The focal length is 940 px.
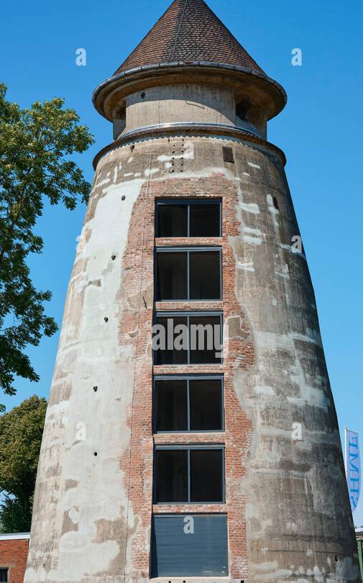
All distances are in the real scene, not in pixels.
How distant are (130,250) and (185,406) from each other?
6.69 meters

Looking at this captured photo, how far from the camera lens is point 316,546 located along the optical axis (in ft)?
94.8

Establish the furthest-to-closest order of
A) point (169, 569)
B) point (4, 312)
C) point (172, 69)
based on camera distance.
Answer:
point (4, 312) → point (172, 69) → point (169, 569)

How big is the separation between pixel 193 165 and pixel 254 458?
1029cm

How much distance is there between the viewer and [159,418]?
3467 cm

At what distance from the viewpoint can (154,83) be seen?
1327 inches

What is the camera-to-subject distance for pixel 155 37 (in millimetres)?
35557

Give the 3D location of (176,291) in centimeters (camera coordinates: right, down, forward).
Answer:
(-19, 2, 3648)

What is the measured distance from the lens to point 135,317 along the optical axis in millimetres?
30944

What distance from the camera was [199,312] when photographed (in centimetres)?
3091

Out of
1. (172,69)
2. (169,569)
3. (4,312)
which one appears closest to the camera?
(169,569)

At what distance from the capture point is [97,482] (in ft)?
95.7

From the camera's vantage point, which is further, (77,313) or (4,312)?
(4,312)

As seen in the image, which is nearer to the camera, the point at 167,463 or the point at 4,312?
the point at 167,463

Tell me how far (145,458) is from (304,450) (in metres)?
5.14

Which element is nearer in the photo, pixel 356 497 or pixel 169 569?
pixel 169 569

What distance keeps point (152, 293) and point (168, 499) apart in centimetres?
811

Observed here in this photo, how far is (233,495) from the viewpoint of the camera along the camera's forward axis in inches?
1123

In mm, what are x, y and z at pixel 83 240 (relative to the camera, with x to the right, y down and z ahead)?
(-3509, -1805, 34154)

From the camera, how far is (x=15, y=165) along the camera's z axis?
41.5m

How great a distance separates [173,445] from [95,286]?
21.1 ft

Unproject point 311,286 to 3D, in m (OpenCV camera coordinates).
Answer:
(4.65, -0.19, 33.79)

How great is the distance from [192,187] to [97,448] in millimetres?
9374
